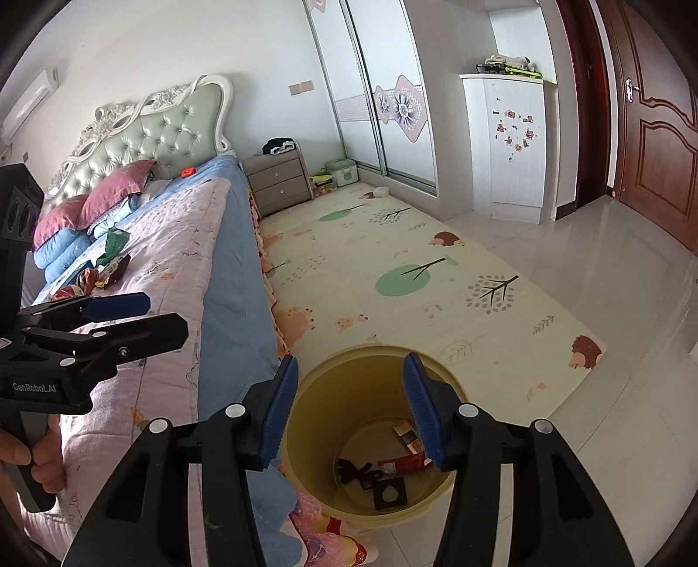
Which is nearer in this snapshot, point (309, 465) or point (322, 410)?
point (309, 465)

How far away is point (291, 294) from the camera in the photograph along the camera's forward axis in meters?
1.050

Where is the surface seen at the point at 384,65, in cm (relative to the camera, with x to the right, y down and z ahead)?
(20.1, -122.4, 103.8)

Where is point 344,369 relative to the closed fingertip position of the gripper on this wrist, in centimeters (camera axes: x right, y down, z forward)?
(-0.6, 9.4, 31.9)

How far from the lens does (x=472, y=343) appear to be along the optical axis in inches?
27.43

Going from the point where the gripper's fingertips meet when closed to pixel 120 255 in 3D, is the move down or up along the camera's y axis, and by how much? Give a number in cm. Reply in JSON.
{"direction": "up", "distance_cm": 11.7}

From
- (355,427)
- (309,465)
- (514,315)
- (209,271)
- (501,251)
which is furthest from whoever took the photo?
(501,251)

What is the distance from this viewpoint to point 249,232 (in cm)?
89.2

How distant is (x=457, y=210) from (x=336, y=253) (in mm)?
672

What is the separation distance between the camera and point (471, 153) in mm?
1094

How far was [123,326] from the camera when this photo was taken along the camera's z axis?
0.088 metres

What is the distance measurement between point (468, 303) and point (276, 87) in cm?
205.2

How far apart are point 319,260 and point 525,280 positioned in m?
0.866

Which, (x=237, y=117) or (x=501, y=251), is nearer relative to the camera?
(x=501, y=251)

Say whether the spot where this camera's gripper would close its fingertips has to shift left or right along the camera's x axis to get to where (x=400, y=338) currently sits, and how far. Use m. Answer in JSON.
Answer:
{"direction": "right", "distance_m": 0.156}

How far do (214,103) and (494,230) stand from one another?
2.012 m

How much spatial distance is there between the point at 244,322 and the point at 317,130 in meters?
2.037

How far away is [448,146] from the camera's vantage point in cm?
105.7

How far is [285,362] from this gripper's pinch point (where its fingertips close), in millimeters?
34

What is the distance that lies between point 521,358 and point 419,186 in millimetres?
1074

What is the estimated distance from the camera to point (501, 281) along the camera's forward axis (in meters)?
0.854

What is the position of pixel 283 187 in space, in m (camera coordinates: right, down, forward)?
(-0.449, -0.743, 1.745)

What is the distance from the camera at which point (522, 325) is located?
69.1 centimetres

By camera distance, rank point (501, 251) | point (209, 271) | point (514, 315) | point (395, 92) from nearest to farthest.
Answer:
1. point (209, 271)
2. point (514, 315)
3. point (501, 251)
4. point (395, 92)

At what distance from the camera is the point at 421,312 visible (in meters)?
0.832

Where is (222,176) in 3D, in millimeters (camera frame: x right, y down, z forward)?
(-514, -483, 946)
